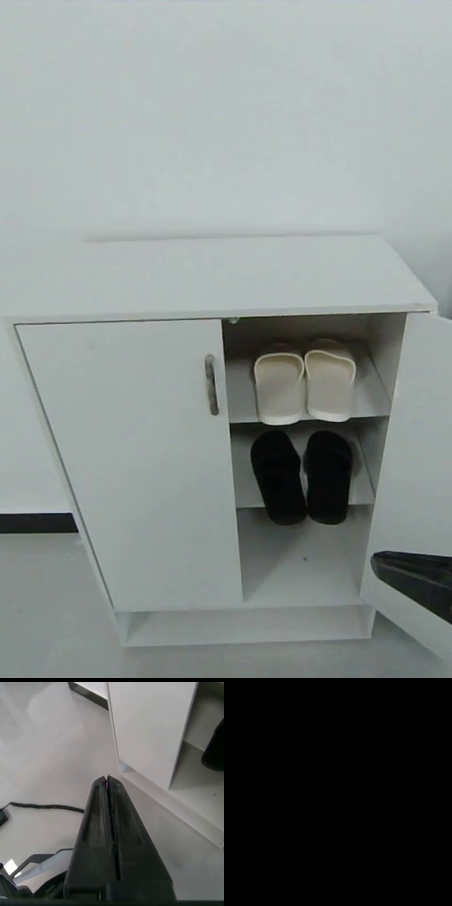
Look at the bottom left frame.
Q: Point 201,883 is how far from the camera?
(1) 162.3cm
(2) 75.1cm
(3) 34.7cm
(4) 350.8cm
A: (2)
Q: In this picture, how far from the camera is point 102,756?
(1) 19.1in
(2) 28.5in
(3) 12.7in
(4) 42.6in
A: (4)
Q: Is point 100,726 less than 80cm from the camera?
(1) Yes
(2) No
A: (2)
